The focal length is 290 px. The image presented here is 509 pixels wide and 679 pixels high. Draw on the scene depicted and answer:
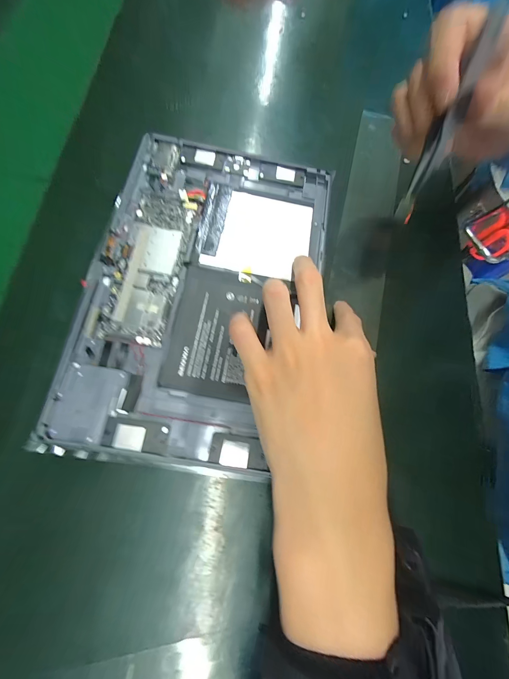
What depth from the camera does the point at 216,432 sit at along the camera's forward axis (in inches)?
7.40

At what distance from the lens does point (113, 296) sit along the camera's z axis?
0.682 ft

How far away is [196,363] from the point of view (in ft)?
0.650

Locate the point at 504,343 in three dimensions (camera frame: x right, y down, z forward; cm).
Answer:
(25.4, 0.4, 29.2)

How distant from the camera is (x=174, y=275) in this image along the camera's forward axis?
21.7 cm

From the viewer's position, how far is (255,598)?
0.181 metres

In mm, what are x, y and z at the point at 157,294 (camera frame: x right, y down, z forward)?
(-71, -33, 211)

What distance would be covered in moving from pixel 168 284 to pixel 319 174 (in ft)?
0.544

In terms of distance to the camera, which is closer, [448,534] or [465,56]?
[465,56]

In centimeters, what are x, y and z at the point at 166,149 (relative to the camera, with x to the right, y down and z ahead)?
(-7.7, -16.5, 25.0)

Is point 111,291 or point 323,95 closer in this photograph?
point 111,291

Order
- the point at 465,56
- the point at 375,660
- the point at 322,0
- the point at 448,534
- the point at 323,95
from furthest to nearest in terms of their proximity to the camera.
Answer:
the point at 323,95 > the point at 322,0 > the point at 448,534 > the point at 465,56 > the point at 375,660

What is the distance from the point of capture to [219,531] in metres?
0.192

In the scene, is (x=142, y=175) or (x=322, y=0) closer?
(x=142, y=175)

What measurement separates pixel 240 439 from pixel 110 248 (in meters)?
0.168

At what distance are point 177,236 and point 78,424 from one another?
0.490 ft

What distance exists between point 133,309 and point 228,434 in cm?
11.0

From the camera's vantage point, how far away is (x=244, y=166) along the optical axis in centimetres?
25.4

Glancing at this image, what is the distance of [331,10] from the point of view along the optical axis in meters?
0.489

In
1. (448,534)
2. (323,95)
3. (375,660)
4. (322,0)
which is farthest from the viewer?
(323,95)

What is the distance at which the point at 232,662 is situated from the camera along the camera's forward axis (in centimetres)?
17.3

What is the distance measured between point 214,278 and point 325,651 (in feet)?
0.687
